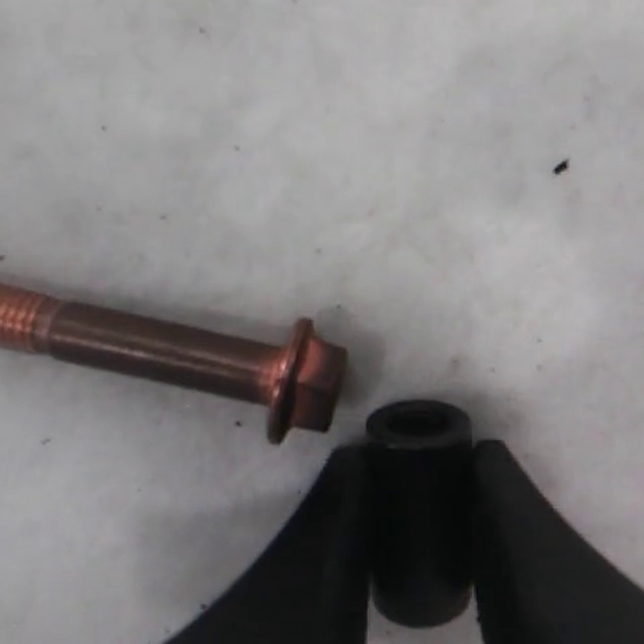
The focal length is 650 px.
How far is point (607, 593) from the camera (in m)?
0.074
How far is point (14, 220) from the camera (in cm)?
10.1
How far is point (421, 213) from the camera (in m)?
0.105
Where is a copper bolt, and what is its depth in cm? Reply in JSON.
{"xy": [295, 379], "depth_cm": 10.3}
